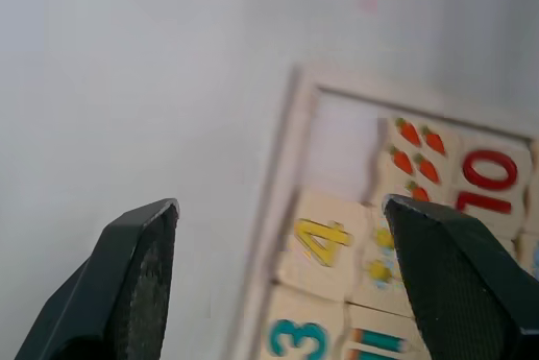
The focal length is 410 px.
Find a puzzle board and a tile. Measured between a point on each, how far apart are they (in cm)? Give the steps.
Puzzle board: pixel (325, 342), depth: about 14.5 cm
Tile: pixel (302, 327), depth: about 14.6 cm
Gap in the image plane: about 1.0 cm
Depth gap = 14.6 - 14.5 = 0.1 cm
Straight-line distance = sqrt(gap in the image plane^2 + depth gap^2) = sqrt(1.0^2 + 0.1^2) = 1.0 cm
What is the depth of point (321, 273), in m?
0.149
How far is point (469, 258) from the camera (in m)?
0.065
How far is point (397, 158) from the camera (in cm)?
15.5
